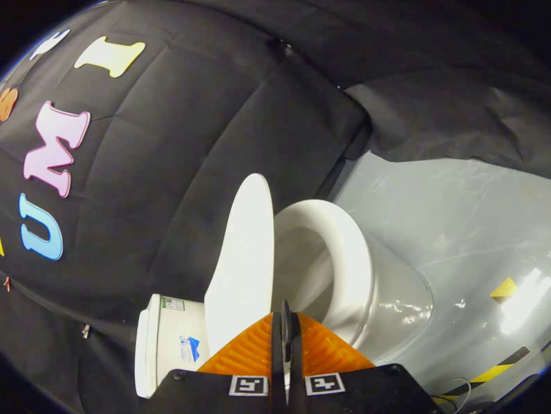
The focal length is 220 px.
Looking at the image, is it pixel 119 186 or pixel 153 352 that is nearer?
pixel 153 352

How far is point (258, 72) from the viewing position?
682 millimetres

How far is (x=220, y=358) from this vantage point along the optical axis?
0.076m

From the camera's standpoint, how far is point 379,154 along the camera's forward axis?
107.3cm

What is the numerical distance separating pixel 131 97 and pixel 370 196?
3.820 ft

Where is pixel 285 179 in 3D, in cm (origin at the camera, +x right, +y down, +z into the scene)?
(4.4, -13.5, 94.9)

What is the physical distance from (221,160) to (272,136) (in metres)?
0.223

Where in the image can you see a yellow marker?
[504,289]

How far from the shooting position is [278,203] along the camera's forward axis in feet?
3.254

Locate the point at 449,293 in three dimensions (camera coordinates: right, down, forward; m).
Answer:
(0.575, 0.318, 0.507)

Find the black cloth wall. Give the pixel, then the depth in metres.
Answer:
[167,174], 0.744 metres

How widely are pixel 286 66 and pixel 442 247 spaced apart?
0.980 m

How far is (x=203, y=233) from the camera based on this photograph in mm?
909

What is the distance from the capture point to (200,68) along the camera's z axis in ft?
1.962

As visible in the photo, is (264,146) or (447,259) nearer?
(447,259)

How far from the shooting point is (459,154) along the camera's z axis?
640 millimetres

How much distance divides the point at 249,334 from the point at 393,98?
91.1cm

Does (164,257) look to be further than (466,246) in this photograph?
Yes

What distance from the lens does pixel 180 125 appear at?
0.681m

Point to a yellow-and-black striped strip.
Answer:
[492,371]
